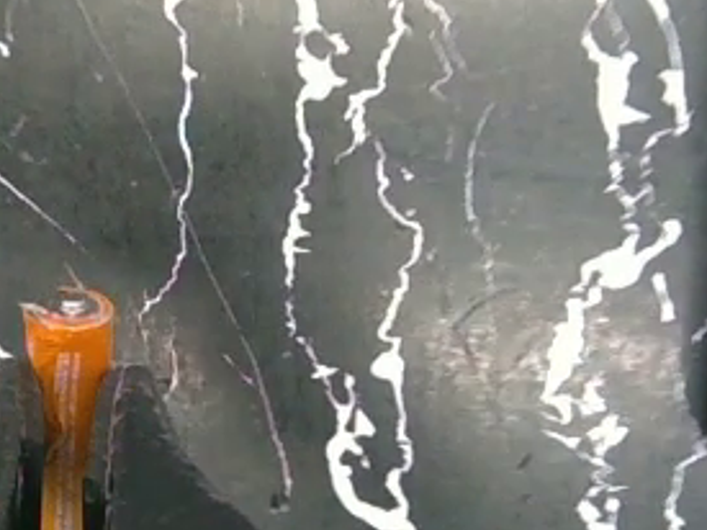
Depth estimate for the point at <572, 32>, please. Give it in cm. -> 25.7
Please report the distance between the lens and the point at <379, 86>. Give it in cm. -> 25.6
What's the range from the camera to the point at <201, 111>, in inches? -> 9.9
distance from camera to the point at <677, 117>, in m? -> 0.263
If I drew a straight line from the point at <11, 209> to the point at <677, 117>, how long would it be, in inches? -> 6.0
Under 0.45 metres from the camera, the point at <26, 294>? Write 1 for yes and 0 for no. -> 1
